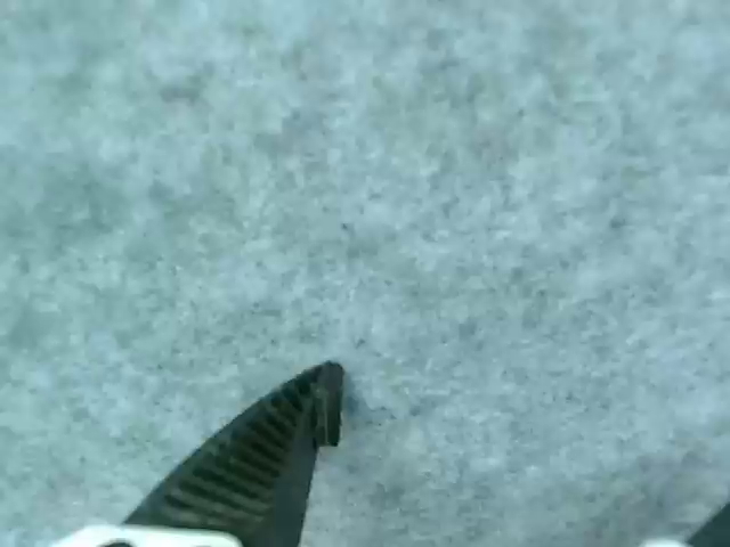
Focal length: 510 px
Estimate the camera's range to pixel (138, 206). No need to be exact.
about 104 mm
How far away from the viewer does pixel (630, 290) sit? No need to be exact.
about 108 mm
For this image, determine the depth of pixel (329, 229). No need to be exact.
about 105 mm
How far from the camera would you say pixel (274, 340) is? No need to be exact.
about 114 mm
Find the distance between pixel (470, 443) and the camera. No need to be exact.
about 122 mm
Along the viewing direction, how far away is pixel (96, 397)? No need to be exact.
about 119 mm
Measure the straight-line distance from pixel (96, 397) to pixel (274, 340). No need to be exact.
about 45 mm
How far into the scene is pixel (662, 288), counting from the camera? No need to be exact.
about 108 mm
